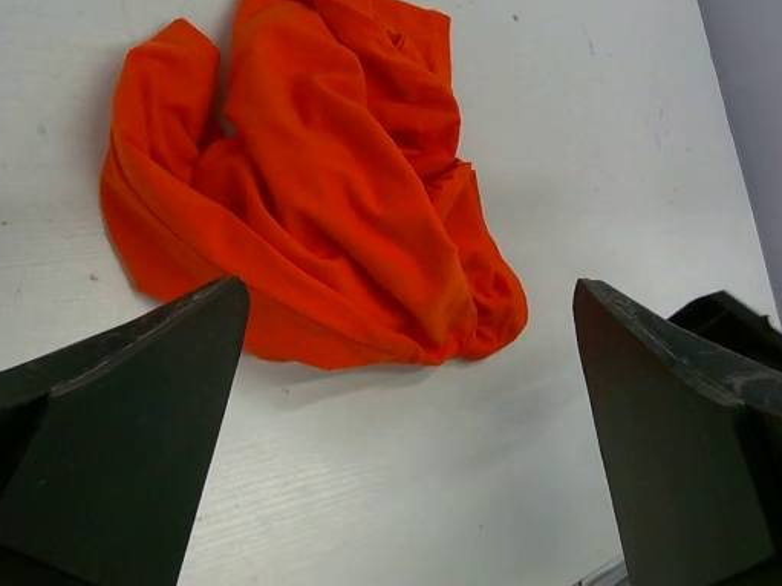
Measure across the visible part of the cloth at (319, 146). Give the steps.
Physical size ~ 22.4 cm
Edge pixels: (103, 206), (458, 109)
Apparent size = sqrt((458 - 103)**2 + (206 - 109)**2) = 368 px
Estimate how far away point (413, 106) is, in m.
0.402
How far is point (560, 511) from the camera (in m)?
0.464
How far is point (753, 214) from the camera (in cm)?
83.4
